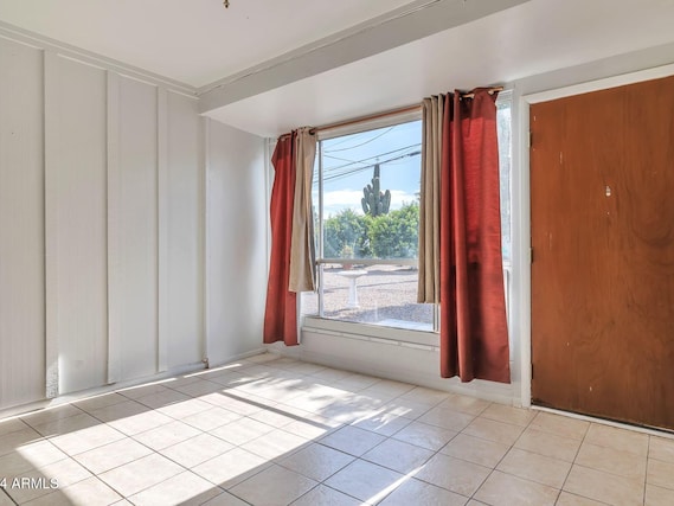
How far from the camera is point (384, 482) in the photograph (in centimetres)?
195

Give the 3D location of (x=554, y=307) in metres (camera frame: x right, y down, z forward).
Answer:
(1.51, 0.38, 2.75)

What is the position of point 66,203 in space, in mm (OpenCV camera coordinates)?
(-1947, -360, 3014)

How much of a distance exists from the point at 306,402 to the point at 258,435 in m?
0.59

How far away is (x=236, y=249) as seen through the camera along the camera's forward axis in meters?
4.21

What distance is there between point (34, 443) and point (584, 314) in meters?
3.45

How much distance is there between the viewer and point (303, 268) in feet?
13.1

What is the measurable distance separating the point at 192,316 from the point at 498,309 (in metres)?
2.70

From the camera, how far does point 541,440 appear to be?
7.76 feet

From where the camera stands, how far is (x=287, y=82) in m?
3.06

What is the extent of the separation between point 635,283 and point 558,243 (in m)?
0.50

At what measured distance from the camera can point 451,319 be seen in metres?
3.00

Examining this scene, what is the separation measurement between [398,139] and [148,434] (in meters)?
2.88

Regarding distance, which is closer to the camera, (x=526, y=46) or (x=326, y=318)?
(x=526, y=46)

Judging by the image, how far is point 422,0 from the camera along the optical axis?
7.62ft

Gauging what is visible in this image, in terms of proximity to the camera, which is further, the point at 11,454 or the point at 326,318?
the point at 326,318

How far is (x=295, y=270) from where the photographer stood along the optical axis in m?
4.01

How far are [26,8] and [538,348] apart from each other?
3927 mm

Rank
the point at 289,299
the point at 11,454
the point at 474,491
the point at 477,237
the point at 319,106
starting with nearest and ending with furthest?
the point at 474,491 → the point at 11,454 → the point at 477,237 → the point at 319,106 → the point at 289,299

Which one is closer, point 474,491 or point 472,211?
point 474,491

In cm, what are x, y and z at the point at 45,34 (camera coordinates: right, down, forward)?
(-197, -148, 283)

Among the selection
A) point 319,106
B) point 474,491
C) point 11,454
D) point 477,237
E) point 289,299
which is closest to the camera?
point 474,491

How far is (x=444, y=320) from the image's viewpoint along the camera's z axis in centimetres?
299
